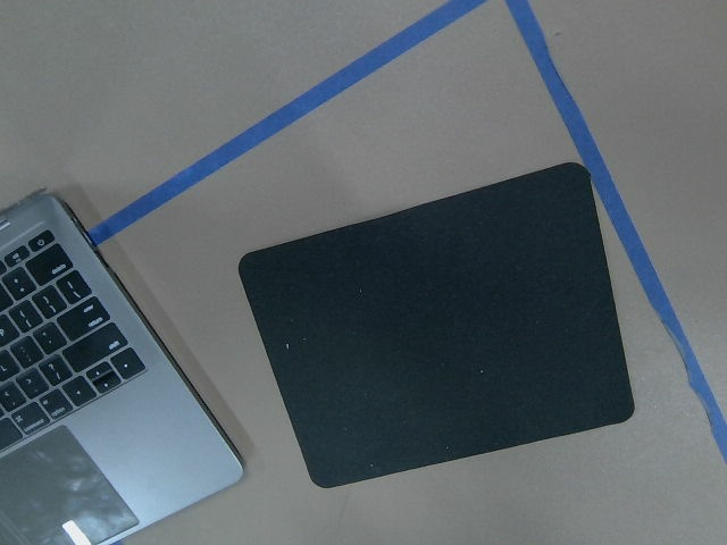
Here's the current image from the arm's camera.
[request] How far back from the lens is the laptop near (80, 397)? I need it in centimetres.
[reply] ~33.3 cm.
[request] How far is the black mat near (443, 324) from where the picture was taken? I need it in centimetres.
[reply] ~31.4 cm.
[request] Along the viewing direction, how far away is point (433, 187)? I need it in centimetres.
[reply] ~29.5 cm.
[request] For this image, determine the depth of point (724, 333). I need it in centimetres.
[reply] ~30.7 cm.
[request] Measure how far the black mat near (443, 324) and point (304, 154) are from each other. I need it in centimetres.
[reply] ~12.8 cm.
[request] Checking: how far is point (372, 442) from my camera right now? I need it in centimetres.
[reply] ~33.6 cm.
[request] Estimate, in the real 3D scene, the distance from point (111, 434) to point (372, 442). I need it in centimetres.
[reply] ~16.8 cm.
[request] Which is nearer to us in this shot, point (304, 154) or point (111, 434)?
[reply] Point (304, 154).
